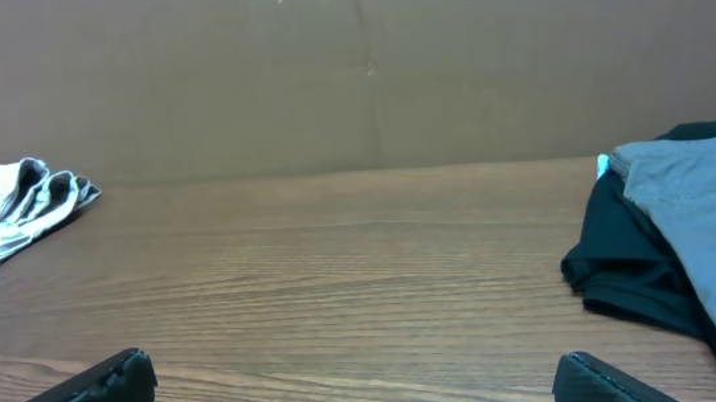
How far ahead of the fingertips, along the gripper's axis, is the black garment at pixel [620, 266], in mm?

Something like 220 mm.

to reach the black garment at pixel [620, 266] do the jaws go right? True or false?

true

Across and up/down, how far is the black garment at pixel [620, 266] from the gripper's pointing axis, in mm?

You'd move 209 mm right and 105 mm down.

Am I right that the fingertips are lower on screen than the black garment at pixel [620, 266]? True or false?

True.

